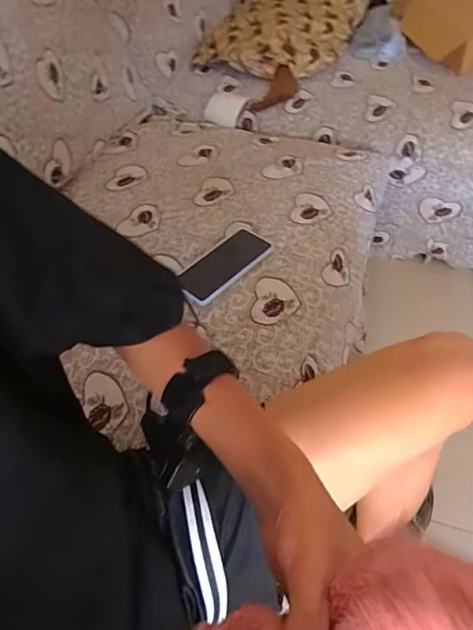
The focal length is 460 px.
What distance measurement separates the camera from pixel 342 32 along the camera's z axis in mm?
1272

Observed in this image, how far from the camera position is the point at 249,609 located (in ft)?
0.806

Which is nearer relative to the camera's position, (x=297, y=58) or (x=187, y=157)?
(x=187, y=157)

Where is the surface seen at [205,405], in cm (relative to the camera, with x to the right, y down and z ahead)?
(-2.4, 7.0, 35.2)

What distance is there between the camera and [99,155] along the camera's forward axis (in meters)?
1.015

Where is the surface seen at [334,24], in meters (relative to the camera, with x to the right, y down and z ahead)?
(0.268, -0.796, 1.260)

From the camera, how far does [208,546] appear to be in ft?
1.430

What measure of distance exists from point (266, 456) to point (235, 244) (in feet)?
1.698

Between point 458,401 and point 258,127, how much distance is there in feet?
2.882

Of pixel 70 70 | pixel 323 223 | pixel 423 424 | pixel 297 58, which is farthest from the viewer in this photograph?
pixel 297 58

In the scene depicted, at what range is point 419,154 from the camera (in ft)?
3.335

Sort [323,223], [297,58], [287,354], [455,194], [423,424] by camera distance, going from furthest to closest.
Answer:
[297,58]
[455,194]
[323,223]
[287,354]
[423,424]

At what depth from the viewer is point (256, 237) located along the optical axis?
78.1 centimetres

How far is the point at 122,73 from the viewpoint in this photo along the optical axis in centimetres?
104.6

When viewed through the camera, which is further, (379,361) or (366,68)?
(366,68)

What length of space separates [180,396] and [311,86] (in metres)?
1.036

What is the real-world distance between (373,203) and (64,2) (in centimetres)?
72.6

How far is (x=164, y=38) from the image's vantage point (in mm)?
1170

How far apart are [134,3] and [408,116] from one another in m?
0.703

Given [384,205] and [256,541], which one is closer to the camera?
[256,541]

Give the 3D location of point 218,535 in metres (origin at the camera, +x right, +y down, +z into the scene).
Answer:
(-0.017, 0.210, 0.439)

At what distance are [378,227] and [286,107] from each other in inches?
15.08

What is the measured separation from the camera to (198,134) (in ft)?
3.519
